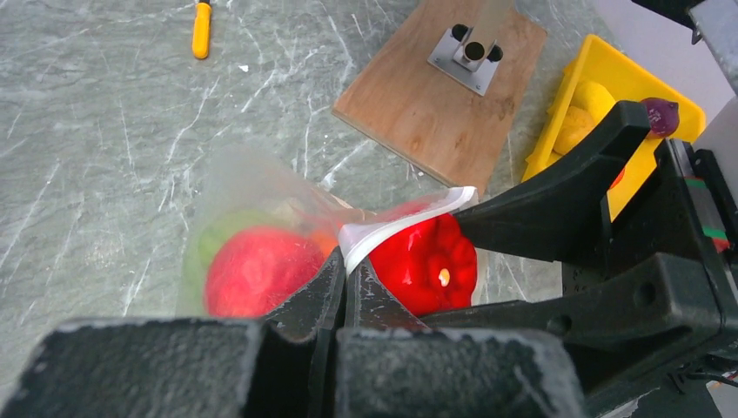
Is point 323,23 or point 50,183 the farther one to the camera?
point 323,23

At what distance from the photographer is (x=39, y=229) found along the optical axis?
32.7cm

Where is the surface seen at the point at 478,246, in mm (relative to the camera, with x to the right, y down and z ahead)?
(67, 21, 228)

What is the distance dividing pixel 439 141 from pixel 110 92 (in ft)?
1.271

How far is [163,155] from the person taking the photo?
0.390 m

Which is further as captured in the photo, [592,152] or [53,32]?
[53,32]

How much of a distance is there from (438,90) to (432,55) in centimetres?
6.7

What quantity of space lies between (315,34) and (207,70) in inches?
6.53

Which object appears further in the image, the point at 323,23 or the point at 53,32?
the point at 323,23

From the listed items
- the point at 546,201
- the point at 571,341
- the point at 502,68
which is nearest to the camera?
the point at 571,341

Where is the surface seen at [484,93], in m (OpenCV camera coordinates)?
(0.175, -0.177, 0.564)

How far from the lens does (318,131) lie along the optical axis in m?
0.460

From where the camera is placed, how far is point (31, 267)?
0.314 m

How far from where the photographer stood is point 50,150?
358 mm

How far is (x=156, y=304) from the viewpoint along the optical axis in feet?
1.082

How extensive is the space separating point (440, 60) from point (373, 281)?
531mm

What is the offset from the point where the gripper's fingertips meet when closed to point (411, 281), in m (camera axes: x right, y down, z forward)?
(0.027, 0.016, 0.030)

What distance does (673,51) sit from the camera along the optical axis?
28.22 inches

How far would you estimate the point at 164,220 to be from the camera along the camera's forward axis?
14.25 inches

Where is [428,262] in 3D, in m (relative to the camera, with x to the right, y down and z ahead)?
(0.031, 0.027, 0.195)

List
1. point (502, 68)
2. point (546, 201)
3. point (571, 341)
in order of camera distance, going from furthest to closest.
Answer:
point (502, 68) > point (546, 201) > point (571, 341)

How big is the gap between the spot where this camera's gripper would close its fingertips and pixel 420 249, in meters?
0.054

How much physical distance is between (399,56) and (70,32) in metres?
0.401

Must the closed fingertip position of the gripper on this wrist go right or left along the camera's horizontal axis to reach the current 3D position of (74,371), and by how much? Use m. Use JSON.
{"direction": "left", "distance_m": 0.019}

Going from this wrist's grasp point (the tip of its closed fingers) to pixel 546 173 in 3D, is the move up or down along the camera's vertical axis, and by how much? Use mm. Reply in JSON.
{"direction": "up", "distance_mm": 37}

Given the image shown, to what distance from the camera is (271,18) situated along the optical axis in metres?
0.518
